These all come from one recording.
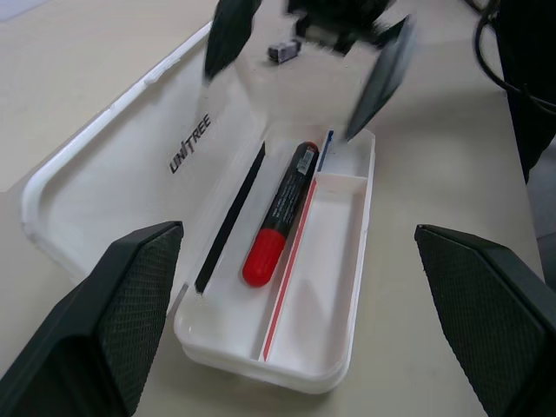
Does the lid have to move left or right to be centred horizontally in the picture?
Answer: right
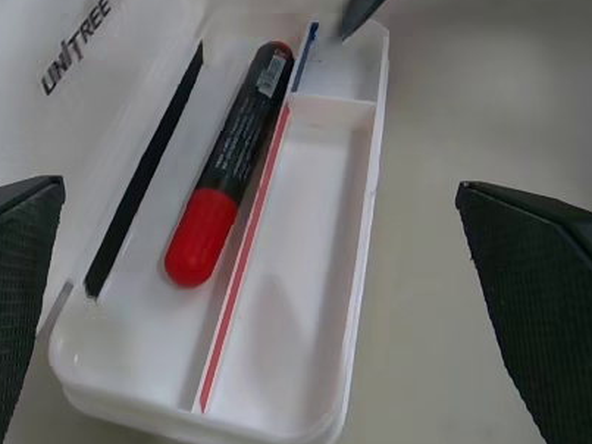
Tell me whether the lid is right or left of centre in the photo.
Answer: left
